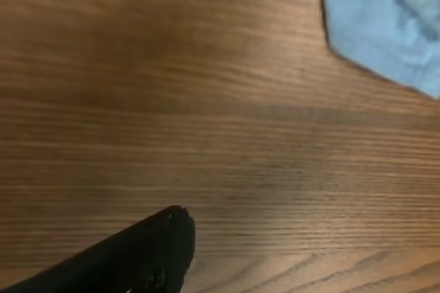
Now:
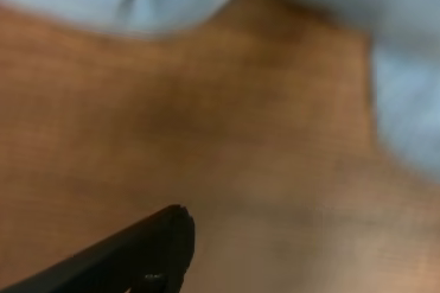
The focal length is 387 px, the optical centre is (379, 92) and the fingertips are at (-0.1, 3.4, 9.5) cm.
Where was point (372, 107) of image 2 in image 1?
[326, 24]
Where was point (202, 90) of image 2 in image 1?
[201, 15]
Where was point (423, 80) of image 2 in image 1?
[359, 3]
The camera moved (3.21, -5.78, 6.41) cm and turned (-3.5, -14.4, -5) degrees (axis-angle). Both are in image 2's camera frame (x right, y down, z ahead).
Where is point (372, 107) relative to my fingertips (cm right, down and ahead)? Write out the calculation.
Same point in image 1: (326, 24)
Lens distortion: small
Corrected for the turn = (326, 24) rotated by (3.5, 14.4, 5) degrees = (431, -1)
Parallax in y = -1 - 107 = -108 px
Pixels from centre = -1 - 92 = -93 px
Depth = (focal length * move down - pixels from centre * move ahead) / parallax = (387 * (-5.78) - (-93) * 6.41) / (-108) = (-2236.86 - (-596.13)) / (-108) = -1640.73 / (-108) = 15.2 cm
Right of the camera = (x - centre x) * depth / focal length = (372 - 379) * 15.2 / 387 = -0.3 cm
Down from the camera = (y - centre y) * depth / focal length = (107 - 92) * 15.2 / 387 = 0.6 cm
Offset = (right, down, depth) - fingertips = (-0.3, 0.6, 15.2) - (-0.1, 3.4, 9.5) = (-0.2, -2.8, 5.7) cm
Between the fingers? no
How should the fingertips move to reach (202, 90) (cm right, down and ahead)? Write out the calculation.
Same point in image 1: (201, 15)
Lens distortion: small
Corrected for the turn = (201, 15) rotated by (3.5, 14.4, 5) degrees = (315, -13)
Parallax in x = 315 - 202 = 113 px
Pixels from centre = 315 - 379 = -64 px
Depth = (focal length * move right - pixels from centre * move ahead) / parallax = (387 * 3.21 - (-64) * 6.41) / 113 = (1242.27 - (-410.24)) / 113 = 1652.51 / 113 = 14.6 cm
Right of the camera = (x - centre x) * depth / focal length = (202 - 379) * 14.6 / 387 = -6.7 cm
Down from the camera = (y - centre y) * depth / focal length = (90 - 92) * 14.6 / 387 = -0.1 cm
Offset = (right, down, depth) - fingertips = (-6.7, -0.1, 14.6) - (-0.1, 3.4, 9.5) = (-6.6, -3.5, 5.1) cm
Between the fingers? no
